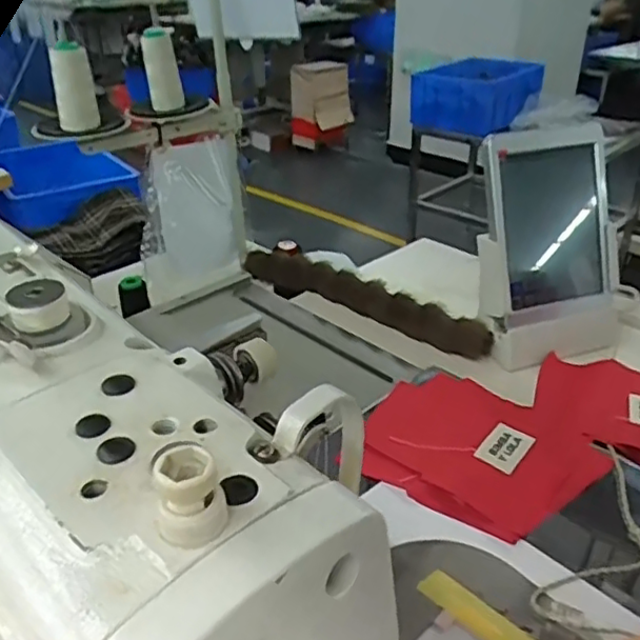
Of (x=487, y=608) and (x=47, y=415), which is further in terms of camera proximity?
(x=487, y=608)

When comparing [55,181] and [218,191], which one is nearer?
[218,191]

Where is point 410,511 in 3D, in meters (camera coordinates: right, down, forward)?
(0.073, 0.154, 0.526)

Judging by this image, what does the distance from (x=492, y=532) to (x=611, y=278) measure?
1.410 feet

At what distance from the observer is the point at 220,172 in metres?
0.998

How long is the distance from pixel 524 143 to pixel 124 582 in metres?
0.711

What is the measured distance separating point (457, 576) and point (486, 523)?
0.054 m

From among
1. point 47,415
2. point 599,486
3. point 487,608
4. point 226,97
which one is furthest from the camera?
point 226,97

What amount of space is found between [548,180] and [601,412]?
0.273 metres

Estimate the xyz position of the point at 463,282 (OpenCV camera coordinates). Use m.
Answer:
(0.212, -0.055, 0.965)

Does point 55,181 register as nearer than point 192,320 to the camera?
No

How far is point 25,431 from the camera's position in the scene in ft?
0.723

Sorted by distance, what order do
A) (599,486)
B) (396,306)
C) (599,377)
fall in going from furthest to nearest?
(396,306), (599,377), (599,486)

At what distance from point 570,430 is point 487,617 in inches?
9.19

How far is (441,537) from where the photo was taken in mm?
503

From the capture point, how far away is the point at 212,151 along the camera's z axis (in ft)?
3.213

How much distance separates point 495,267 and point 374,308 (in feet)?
0.566

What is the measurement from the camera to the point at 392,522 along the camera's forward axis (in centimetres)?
51.9

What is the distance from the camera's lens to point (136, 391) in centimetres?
23.9

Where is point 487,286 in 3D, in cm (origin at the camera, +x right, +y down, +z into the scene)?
(18.0, -3.6, 70.1)

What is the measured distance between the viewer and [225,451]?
8.28 inches

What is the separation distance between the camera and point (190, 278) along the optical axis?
1036 mm

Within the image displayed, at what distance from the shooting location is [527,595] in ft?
1.504
